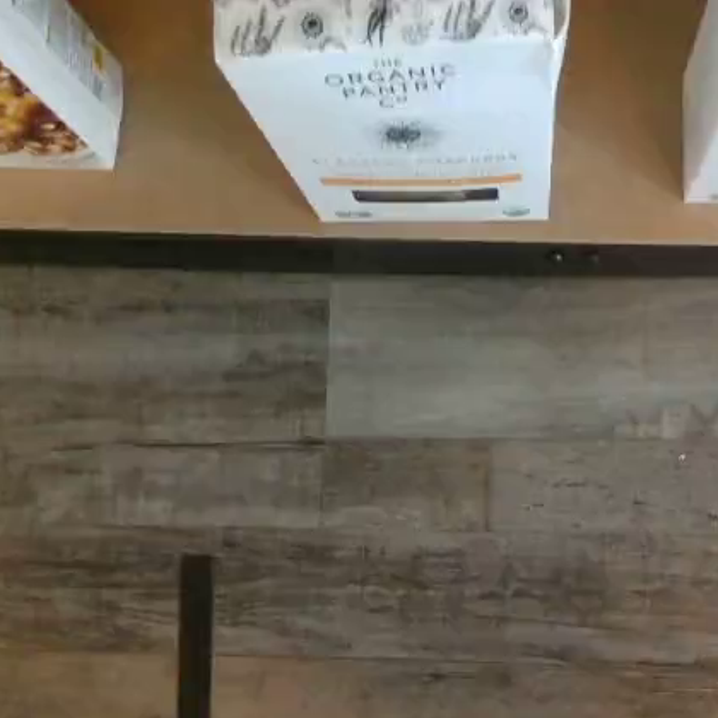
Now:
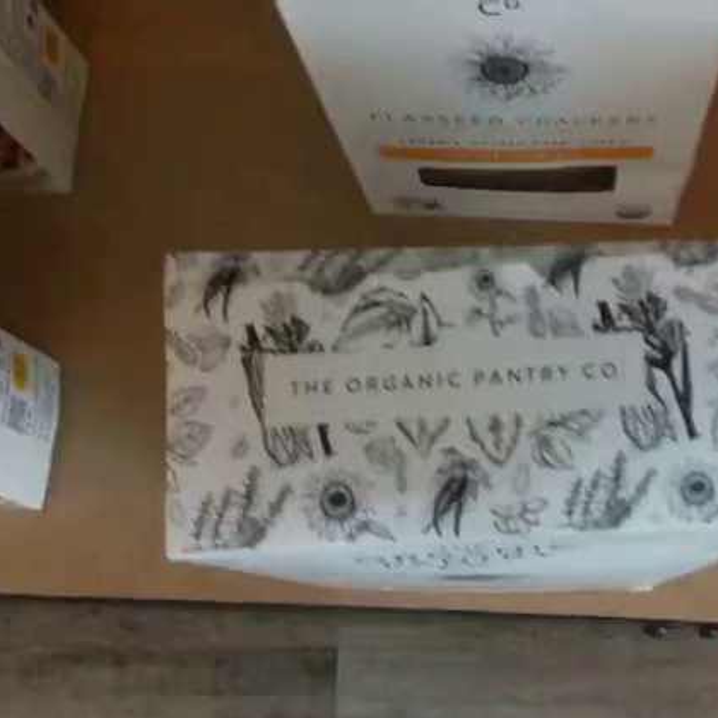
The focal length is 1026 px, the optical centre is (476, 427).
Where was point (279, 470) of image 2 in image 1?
[278, 9]
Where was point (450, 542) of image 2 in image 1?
[379, 55]
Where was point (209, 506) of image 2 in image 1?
[238, 31]
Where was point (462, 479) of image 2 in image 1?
[383, 9]
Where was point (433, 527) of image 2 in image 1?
[368, 39]
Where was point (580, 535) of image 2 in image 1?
[454, 49]
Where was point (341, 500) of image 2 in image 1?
[314, 24]
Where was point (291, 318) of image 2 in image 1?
out of view
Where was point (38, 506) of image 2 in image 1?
[111, 167]
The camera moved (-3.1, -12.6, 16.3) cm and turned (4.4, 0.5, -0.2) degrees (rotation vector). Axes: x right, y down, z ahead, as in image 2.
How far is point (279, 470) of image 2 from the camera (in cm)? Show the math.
Match in image 1: (278, 9)
Lens distortion: small
Corrected for the turn = (278, 9) rotated by (-4.4, -0.5, 0.2) degrees = (276, 97)
Parallax in y = 97 - 470 = -373 px
Pixels from centre = 97 - 427 = -330 px
Depth = (focal length × move down - pixels from centre × move ahead) / parallax = (1026 × (-12.6) - (-330) × 16.3) / (-373) = (-12927.6 - (-5379)) / (-373) = -7548.6 / (-373) = 20.2 cm
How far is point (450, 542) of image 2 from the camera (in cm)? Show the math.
Match in image 1: (379, 55)
Lens distortion: small
Corrected for the turn = (379, 55) rotated by (-4.4, -0.5, 0.2) degrees = (374, 141)
Parallax in y = 141 - 542 = -401 px
Pixels from centre = 141 - 427 = -286 px
Depth = (focal length × move down - pixels from centre × move ahead) / parallax = (1026 × (-12.6) - (-286) × 16.3) / (-401) = (-12927.6 - (-4661.8)) / (-401) = -8265.8 / (-401) = 20.6 cm
